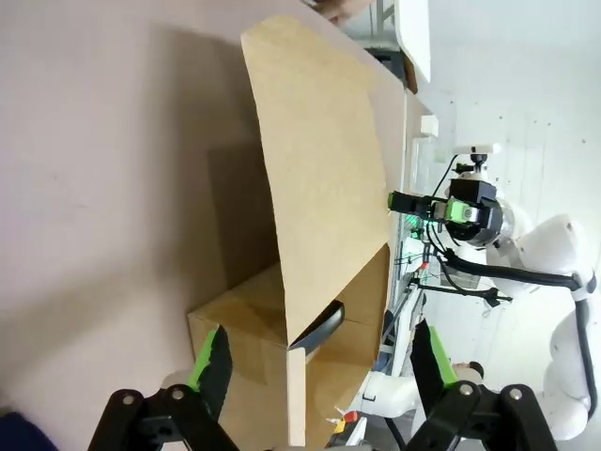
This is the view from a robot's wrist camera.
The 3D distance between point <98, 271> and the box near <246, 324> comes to 10 cm.
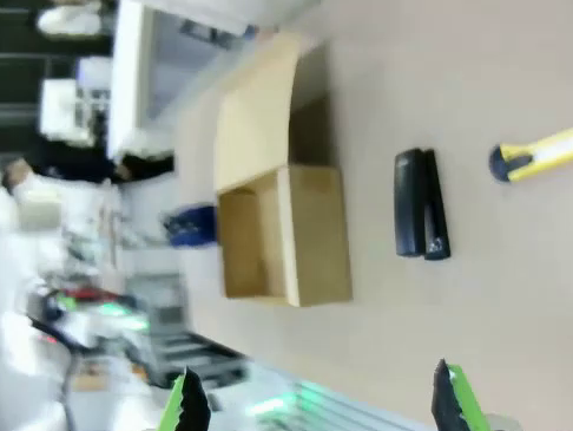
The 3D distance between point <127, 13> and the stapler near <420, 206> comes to 210 cm.
